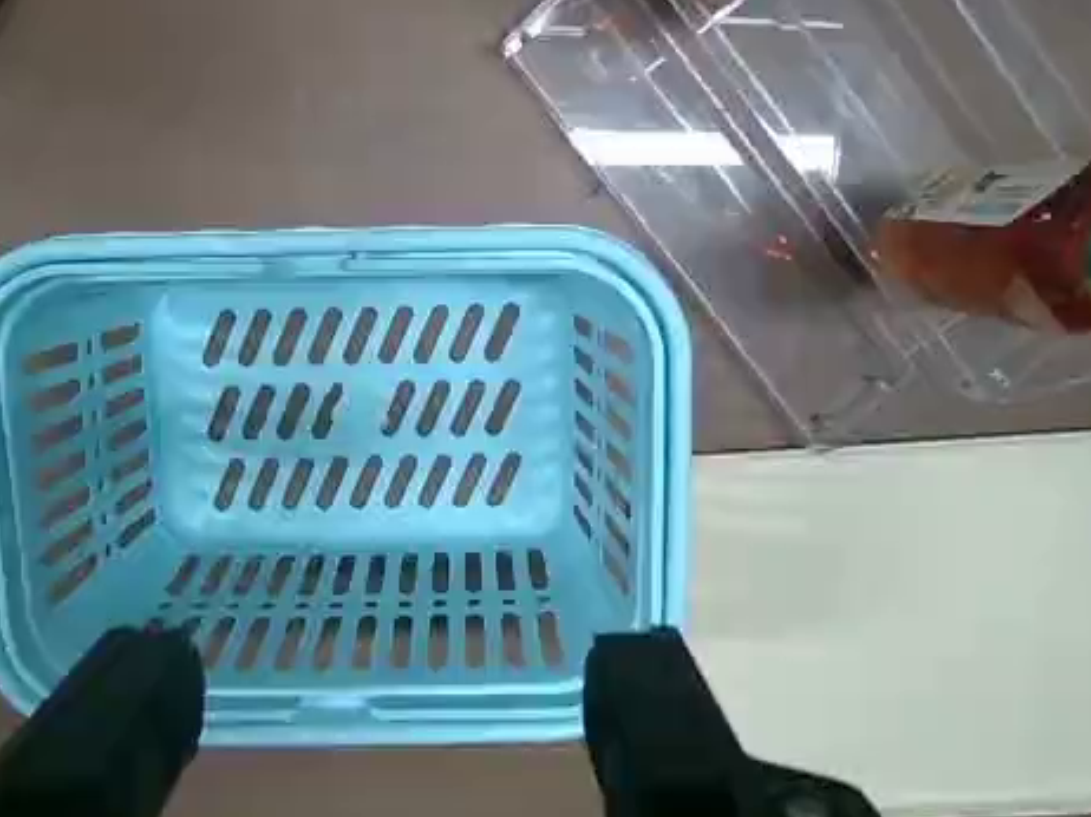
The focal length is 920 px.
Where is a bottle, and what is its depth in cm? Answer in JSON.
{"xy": [1073, 246], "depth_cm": 34.0}
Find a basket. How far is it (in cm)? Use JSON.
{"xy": [381, 459], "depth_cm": 58.1}
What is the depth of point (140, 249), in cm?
38.3
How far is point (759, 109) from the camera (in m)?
0.542
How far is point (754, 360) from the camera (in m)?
0.568
